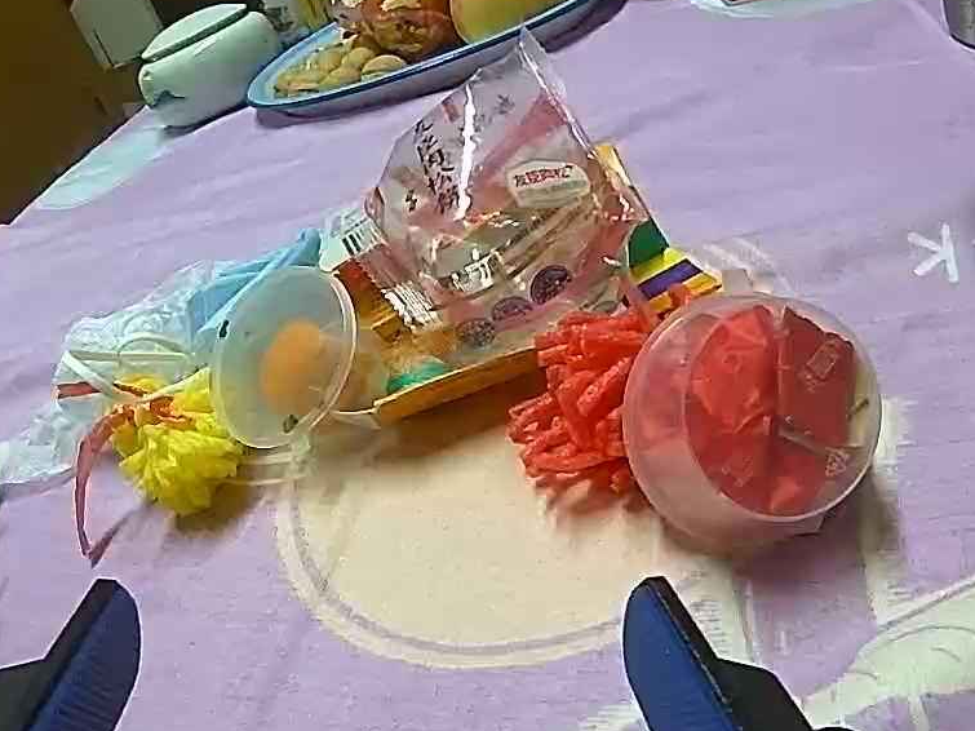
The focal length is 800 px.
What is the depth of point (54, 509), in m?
0.28
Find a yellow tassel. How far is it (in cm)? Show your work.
Position in the image: (169, 441)
Opposite edges: (154, 399), (207, 505)
Size in pixels = √((207 − 154)² + (505 − 399)²) = 119 px
Physical size ≈ 3.8 cm
Depth = focal length × physical size / size in pixels = 800 × 3.8 / 119 = 25.5 cm
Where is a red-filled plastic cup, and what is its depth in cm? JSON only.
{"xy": [686, 470], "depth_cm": 14.6}
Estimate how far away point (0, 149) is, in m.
2.15
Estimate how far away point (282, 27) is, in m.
0.70
